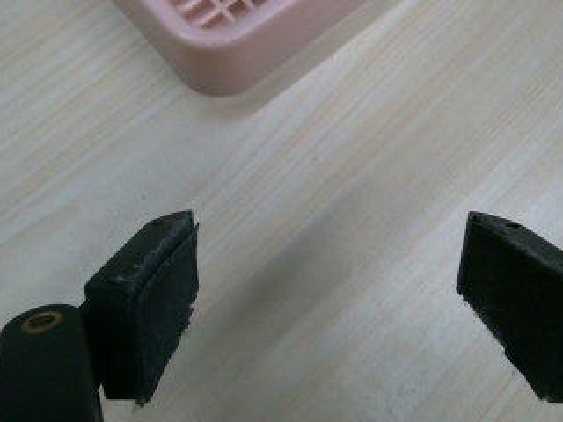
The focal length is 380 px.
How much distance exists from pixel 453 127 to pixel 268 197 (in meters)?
0.09

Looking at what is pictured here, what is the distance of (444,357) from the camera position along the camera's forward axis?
0.489ft

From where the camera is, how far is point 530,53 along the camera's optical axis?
17.4 cm

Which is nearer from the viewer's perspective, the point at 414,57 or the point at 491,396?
the point at 491,396

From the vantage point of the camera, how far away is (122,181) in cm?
15.4

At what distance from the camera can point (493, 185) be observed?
162mm

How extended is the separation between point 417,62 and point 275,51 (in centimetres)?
6.7

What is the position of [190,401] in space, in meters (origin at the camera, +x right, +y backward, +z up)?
(-0.033, -0.142, -0.071)

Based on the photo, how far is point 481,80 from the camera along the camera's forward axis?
0.17m

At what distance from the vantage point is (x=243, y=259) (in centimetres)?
15.1

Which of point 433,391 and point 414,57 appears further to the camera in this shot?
point 414,57

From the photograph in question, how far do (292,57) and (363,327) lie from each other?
0.12m

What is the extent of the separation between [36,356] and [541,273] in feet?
0.29

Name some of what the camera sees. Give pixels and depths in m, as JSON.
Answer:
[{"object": "pink tray", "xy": [231, 44], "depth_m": 0.133}]

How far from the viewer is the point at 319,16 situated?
15.5 cm

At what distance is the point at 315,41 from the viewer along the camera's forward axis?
168 mm

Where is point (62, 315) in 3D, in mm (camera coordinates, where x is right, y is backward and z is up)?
(-38, -67, -18)
